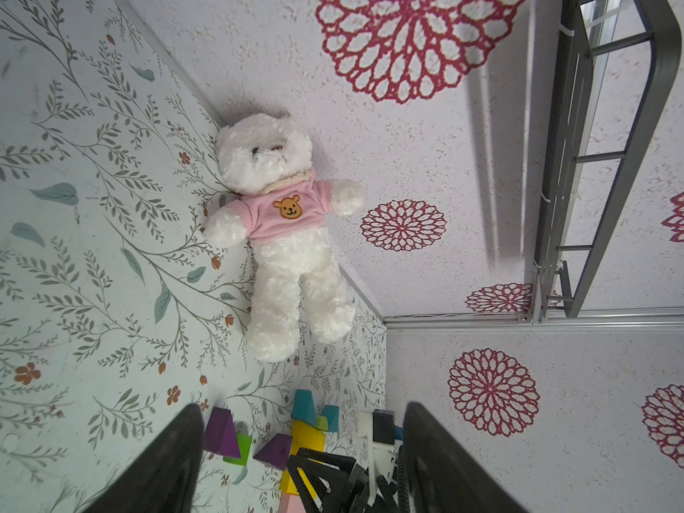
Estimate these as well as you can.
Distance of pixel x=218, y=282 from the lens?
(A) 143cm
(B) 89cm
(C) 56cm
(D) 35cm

D

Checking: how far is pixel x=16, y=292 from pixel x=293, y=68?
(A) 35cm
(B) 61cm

A

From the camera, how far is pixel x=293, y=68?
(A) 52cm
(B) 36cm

B

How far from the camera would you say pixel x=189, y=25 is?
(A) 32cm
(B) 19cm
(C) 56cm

A

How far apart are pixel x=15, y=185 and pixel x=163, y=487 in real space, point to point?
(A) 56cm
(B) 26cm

B

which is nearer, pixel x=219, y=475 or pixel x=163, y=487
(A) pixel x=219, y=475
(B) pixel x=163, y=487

B

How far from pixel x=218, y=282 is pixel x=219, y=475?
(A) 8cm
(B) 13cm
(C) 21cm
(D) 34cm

C

